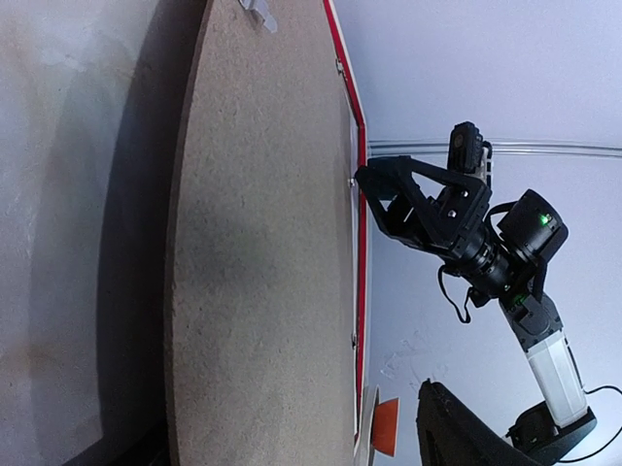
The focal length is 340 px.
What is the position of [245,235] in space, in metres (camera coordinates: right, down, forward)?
(-0.020, 0.000, 0.102)

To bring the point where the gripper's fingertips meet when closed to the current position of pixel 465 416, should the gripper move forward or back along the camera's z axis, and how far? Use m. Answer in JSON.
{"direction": "back", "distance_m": 0.025}

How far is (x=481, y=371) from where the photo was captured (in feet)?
2.270

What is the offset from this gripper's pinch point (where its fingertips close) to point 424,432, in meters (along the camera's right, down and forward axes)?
(0.032, 0.008, -0.008)

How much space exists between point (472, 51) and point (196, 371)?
0.558 meters

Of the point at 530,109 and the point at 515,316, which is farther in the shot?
the point at 530,109

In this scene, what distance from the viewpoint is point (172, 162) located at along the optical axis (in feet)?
0.310

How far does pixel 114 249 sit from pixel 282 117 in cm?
9.2

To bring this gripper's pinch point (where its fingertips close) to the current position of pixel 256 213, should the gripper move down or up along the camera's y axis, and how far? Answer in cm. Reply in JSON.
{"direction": "up", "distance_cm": 5.7}

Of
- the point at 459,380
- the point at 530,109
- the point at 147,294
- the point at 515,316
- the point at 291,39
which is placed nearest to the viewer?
the point at 147,294

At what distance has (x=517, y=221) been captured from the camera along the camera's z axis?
0.312m

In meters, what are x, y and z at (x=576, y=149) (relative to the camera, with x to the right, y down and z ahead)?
(0.693, -0.219, 0.693)

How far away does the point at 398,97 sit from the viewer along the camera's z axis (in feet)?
1.987

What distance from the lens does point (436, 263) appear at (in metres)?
0.759

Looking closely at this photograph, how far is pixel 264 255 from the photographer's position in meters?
0.116

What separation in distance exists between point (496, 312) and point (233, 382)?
2.554ft

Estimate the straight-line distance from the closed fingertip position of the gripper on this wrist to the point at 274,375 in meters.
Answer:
0.029

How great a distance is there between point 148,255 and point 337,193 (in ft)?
0.649

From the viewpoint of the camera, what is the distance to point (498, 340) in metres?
0.694

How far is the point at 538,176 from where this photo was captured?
2.399ft

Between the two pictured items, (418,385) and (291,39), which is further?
(418,385)

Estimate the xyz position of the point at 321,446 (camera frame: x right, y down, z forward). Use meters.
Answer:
(0.006, 0.135, 0.190)

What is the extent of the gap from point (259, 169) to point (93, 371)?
0.080 m

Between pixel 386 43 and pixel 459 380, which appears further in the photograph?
pixel 459 380

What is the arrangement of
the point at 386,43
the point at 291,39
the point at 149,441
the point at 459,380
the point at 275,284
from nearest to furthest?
the point at 149,441 < the point at 275,284 < the point at 291,39 < the point at 386,43 < the point at 459,380

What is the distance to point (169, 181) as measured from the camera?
0.093 metres

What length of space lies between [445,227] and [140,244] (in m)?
0.258
